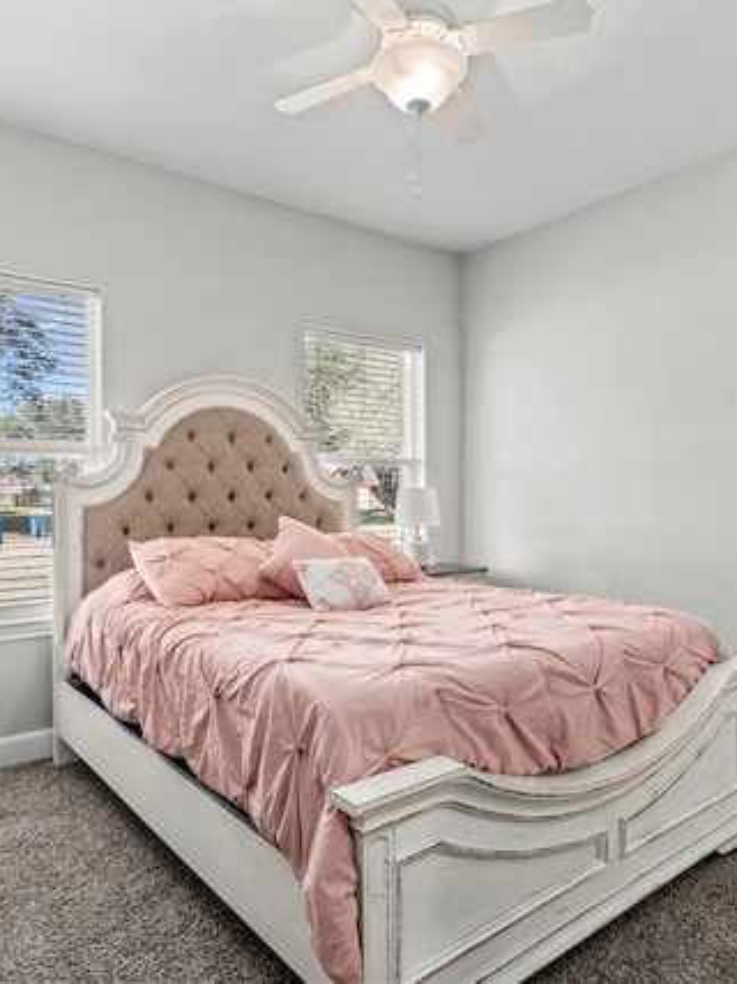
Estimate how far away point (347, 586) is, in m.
2.684
